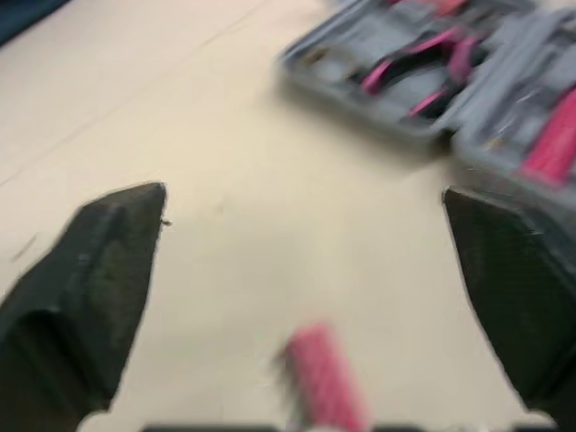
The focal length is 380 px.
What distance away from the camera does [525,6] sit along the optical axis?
295 millimetres

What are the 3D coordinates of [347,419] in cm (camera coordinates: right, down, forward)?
(2.3, 8.0, 14.9)

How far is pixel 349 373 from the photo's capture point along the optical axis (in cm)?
16.1

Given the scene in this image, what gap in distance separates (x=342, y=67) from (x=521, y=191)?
145 mm

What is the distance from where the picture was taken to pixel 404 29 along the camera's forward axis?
29.6 centimetres

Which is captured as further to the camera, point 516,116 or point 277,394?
point 516,116

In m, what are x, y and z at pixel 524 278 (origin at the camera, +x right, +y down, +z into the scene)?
(0.042, 0.011, 0.067)

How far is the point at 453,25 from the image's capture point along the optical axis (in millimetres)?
289

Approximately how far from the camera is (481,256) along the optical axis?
3.19 inches

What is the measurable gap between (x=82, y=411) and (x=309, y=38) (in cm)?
27.9

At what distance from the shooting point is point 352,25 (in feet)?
0.981

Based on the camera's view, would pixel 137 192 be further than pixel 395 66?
No

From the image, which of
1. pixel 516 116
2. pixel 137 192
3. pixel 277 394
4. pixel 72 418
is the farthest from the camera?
pixel 516 116

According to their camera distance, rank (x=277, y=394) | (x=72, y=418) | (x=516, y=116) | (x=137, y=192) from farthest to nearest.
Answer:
(x=516, y=116) → (x=277, y=394) → (x=137, y=192) → (x=72, y=418)

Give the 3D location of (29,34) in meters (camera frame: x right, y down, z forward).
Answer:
(-0.254, -0.178, 0.370)

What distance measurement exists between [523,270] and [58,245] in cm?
7.9

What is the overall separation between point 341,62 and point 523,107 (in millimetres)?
126

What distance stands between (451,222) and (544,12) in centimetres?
29.6

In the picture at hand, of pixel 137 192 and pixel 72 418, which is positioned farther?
pixel 137 192

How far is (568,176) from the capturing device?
0.695 ft

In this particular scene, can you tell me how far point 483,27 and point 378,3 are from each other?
0.085 meters

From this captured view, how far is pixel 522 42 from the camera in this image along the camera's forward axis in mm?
274

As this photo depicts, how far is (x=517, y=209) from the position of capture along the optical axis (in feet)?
0.234
